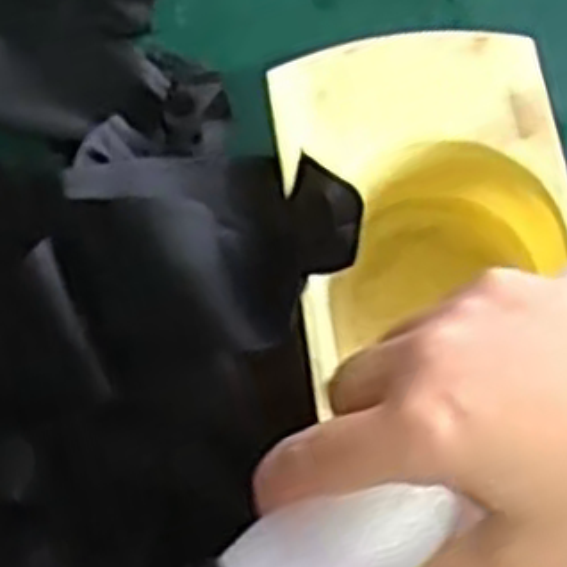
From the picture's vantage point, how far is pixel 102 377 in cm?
63.2

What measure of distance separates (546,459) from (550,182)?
311mm

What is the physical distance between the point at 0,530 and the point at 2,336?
98mm

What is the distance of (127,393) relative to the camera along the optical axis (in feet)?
2.064

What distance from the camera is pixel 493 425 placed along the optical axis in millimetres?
330

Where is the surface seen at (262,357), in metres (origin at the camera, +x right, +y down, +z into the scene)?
(-0.009, 0.035, 0.592)

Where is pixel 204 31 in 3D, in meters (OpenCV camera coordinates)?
(-0.050, -0.158, 0.764)

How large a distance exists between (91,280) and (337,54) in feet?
0.570

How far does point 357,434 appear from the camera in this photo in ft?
1.131

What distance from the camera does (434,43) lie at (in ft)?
2.126

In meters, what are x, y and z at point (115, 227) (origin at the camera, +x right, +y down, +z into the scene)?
(-0.084, -0.029, 0.620)

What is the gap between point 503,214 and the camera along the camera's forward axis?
657mm

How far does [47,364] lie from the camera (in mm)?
641

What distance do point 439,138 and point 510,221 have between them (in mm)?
68

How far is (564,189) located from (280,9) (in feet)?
0.825

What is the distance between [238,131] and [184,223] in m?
0.107

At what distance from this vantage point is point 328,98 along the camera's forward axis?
636 mm

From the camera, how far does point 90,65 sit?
731 millimetres
